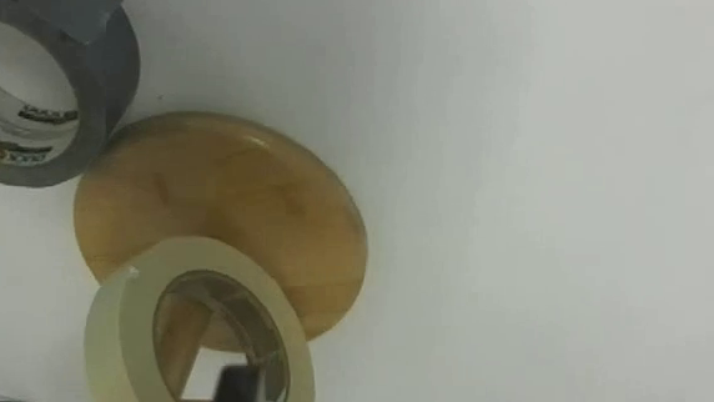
Range to point 255,240? No need to be exact.

roughly 47 cm

Looking at this photo, what's the depth of point 502,230? No need to be exact.

roughly 46 cm

So how far away from us is point 624,48 in this picture? No need to be exact.

roughly 39 cm

dist point 606,110 to point 624,48? No need to be exact.

roughly 3 cm

If you stretched a string from point 527,30 straight to point 502,230, how long would it be? No need to be exact.

roughly 11 cm

Could you estimate how far point 606,110 is from the camera? No need to be exact.

roughly 41 cm

I need to know if point 527,30 is closer than 80 cm to the camera.

yes

Could you estimate how far point 680,192 is from the camera? No need to be exact.

roughly 43 cm

